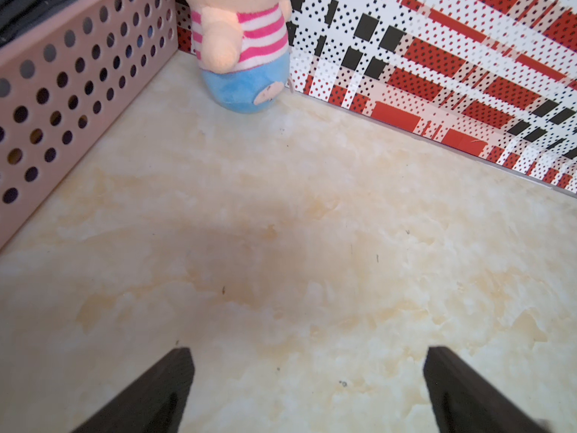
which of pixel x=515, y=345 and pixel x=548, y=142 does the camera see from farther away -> Pixel x=548, y=142.
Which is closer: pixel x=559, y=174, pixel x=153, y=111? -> Pixel x=153, y=111.
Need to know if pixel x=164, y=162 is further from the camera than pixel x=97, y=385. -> Yes.
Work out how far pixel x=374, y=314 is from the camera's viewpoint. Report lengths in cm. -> 19.5 centimetres.
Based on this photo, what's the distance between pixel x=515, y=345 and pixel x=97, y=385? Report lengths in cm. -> 31.7 centimetres.
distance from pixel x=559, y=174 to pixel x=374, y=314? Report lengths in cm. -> 45.8 centimetres.
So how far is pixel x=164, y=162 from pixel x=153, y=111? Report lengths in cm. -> 5.1 centimetres.
